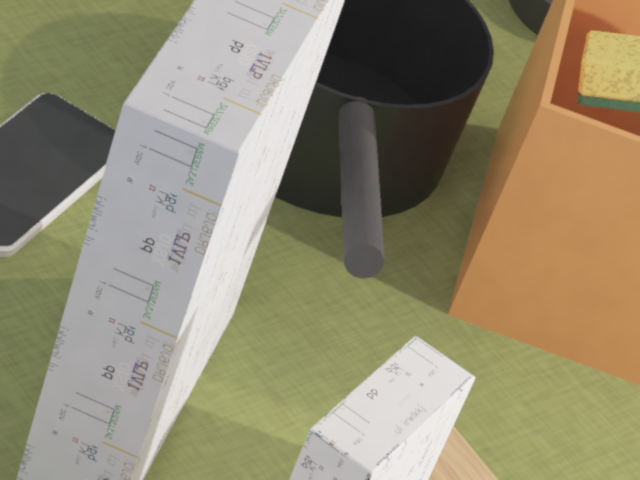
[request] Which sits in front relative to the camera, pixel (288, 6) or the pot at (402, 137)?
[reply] pixel (288, 6)
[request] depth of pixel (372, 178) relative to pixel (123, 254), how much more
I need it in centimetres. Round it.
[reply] 22
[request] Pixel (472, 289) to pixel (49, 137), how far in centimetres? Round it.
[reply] 28
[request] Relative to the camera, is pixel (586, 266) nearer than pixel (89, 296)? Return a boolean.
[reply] False
